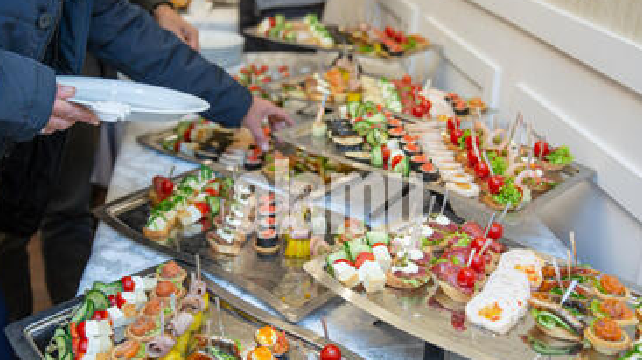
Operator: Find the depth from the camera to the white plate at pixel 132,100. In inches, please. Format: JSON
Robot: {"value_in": 62.8}
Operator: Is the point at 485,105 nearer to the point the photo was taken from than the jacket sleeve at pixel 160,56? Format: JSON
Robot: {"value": false}
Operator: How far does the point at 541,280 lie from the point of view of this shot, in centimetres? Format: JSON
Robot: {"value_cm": 148.5}
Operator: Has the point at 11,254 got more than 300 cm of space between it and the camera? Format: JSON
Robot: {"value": false}
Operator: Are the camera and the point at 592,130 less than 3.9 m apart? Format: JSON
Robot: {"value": true}
